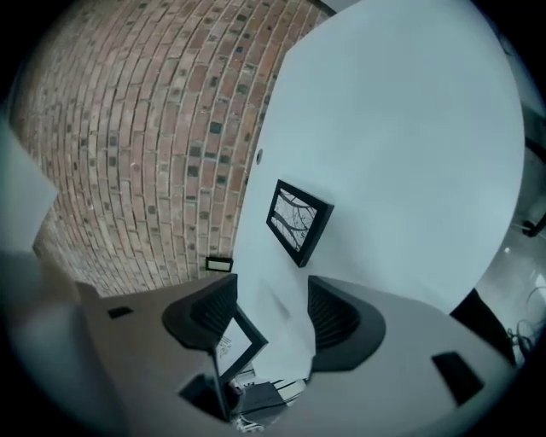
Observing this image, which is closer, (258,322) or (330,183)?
(330,183)

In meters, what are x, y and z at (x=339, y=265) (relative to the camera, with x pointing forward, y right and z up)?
(0.153, 0.090, -0.066)

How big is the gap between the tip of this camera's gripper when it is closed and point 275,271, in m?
0.205

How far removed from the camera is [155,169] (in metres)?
0.383

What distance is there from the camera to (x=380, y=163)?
0.377 feet

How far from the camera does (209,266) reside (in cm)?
67.5

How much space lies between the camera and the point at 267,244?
1.112 feet

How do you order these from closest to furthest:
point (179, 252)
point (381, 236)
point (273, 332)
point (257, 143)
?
point (381, 236) < point (273, 332) < point (257, 143) < point (179, 252)

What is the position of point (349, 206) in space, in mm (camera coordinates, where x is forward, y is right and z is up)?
(150, 99, 10)

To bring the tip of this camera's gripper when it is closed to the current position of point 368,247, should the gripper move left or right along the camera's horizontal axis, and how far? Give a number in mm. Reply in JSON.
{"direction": "right", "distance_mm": 116}

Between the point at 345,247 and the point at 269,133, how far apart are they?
40.8cm

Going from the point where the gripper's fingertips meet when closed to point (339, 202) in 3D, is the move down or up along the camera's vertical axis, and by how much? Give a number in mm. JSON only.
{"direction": "up", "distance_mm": 69}

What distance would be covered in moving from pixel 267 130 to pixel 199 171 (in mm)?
303

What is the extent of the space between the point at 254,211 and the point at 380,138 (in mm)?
390

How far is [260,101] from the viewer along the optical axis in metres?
0.415

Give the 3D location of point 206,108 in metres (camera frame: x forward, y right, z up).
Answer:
(0.361, -0.238, 0.385)

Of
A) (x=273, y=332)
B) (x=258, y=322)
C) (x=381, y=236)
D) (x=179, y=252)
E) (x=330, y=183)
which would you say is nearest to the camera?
(x=381, y=236)

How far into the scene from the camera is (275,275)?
28.8cm

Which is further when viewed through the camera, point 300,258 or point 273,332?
point 273,332

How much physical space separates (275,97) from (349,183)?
0.452 m

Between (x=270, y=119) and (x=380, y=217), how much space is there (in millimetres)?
442

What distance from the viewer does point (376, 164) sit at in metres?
0.119

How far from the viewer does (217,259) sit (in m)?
0.667

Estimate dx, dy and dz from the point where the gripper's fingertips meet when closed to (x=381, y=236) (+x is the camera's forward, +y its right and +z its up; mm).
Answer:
(6, 124, 30)

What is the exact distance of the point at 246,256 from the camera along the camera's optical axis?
19.12 inches

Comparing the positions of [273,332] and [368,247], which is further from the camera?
[273,332]

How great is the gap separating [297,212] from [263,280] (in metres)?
0.236
